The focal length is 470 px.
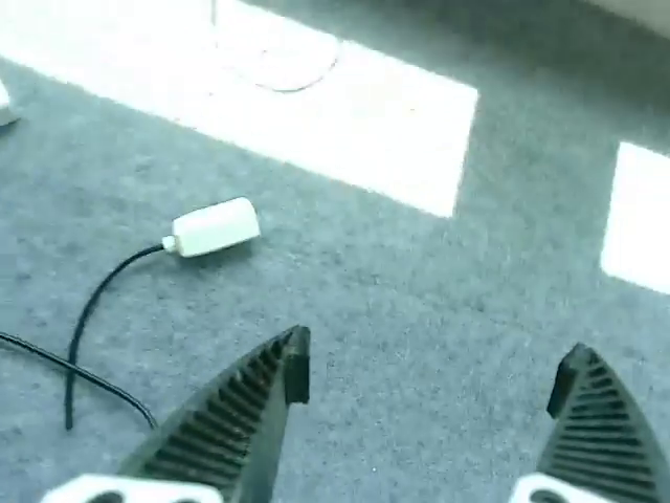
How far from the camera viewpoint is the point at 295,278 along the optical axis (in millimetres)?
316

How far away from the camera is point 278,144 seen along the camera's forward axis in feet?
1.084

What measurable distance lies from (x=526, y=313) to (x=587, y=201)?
0.359ft

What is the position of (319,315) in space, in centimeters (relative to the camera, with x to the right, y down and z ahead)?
(-1.8, 4.3, 31.5)

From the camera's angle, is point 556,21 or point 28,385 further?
point 556,21

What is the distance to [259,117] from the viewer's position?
1.086 feet

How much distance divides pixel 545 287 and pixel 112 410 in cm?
30.5

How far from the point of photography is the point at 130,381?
0.925 feet

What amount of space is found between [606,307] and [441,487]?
0.610 ft

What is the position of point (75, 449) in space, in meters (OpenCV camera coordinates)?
(-0.154, 0.112, 0.269)

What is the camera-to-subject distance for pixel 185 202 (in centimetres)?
30.9

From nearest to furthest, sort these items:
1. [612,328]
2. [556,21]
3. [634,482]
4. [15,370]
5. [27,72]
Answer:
[634,482], [15,370], [27,72], [612,328], [556,21]

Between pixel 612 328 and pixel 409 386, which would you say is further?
pixel 612 328

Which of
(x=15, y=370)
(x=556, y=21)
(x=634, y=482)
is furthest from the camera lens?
(x=556, y=21)

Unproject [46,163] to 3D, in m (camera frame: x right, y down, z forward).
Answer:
(-0.187, -0.055, 0.295)

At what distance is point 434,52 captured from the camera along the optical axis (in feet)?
1.222

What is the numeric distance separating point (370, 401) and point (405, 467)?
4.8cm

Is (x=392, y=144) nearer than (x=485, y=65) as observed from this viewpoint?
Yes

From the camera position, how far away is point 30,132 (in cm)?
29.6

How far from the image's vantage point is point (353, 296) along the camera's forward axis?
32.3 cm

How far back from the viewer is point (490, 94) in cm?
37.7

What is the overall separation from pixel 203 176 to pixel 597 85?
1.093 ft

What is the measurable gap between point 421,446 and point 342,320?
9.8 cm
